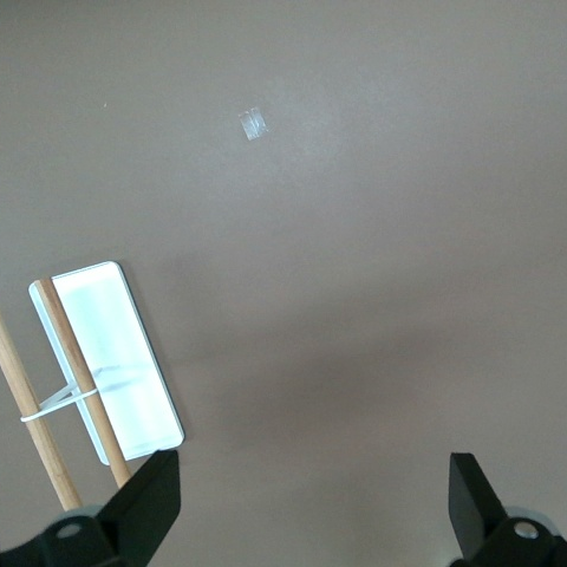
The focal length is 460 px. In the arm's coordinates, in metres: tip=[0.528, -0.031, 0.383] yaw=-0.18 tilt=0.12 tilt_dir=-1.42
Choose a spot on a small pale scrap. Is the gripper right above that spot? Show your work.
Small pale scrap: at (253, 123)
Going straight down, the gripper lands at: (323, 276)
Gap right in the picture: about -0.071 m
Gap up in the picture: about 0.173 m
Picture right, in the arm's axes = (cos(yaw), sin(yaw)) = (cos(-0.18), sin(-0.18)) = (0.984, -0.179)
Picture up, in the arm's axes = (-sin(yaw), cos(yaw)) = (0.179, 0.984)
Move = gap right * picture right + gap up * picture up = -0.071 * (0.984, -0.179) + 0.173 * (0.179, 0.984) = (-0.039, 0.183) m
Goal = tip + move = (0.528, -0.031) + (-0.039, 0.183) = (0.489, 0.152) m
Length of the move = sqrt((-0.039)^2 + 0.183^2) = 0.187 m
Lined up (within 0.02 m)? 0.187 >= 0.02, so no
